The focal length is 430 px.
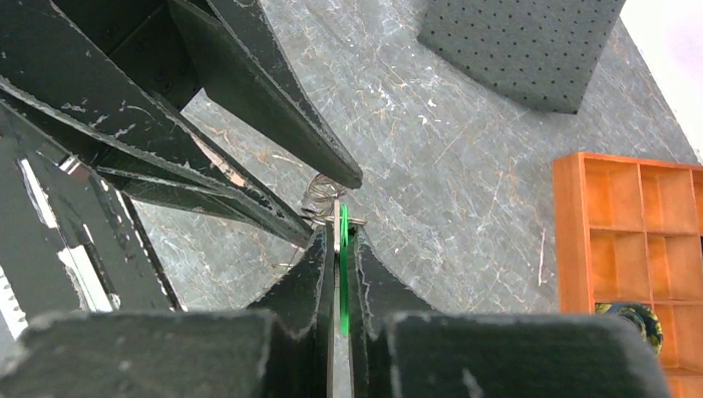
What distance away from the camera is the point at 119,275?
41.1cm

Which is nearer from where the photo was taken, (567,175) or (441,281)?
(441,281)

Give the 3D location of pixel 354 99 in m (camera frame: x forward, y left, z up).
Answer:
(0.500, -0.003, 0.115)

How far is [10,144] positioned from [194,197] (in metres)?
0.357

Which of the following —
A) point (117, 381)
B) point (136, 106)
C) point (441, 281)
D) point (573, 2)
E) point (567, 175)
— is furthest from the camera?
point (573, 2)

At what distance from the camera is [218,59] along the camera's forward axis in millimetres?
144

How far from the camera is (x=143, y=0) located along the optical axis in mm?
128

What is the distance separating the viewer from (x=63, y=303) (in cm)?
39.3

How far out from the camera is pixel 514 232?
52.8cm

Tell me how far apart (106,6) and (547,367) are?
138 millimetres

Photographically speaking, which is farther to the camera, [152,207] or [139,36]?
[152,207]

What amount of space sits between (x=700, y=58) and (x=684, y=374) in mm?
417

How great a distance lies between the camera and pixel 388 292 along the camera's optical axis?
0.088m

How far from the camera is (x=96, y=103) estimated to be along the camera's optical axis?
0.103 metres

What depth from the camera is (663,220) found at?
577mm

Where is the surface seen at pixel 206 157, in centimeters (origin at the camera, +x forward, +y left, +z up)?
(12.6, 4.3, 1.2)

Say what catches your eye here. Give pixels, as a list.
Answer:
- green key (342,284)

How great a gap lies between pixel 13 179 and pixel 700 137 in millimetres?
856
